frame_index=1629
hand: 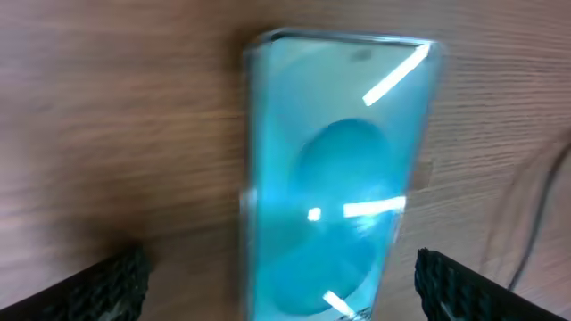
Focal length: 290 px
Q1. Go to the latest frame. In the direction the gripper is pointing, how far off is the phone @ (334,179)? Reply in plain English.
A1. Along the tool axis, the phone @ (334,179) sits beyond the tool tip by 24 millimeters.

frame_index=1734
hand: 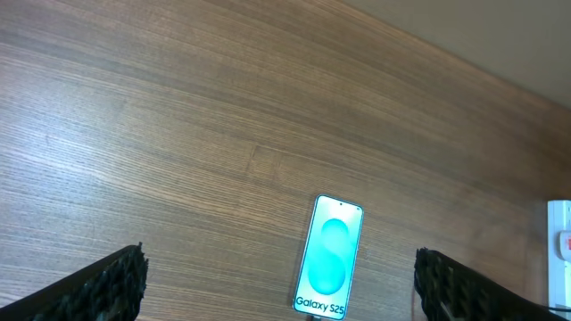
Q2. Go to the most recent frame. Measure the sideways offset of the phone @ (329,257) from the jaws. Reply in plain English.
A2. Seen from the wrist camera, the phone @ (329,257) is offset from the fingertips by 56 millimeters to the right.

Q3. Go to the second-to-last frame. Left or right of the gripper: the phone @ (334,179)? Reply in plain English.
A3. Relative to the end effector, the phone @ (334,179) falls on the right.

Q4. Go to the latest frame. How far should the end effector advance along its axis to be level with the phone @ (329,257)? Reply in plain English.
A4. Ignoring sideways offset, the phone @ (329,257) is ahead of the fingertips along the tool axis by 208 millimeters.

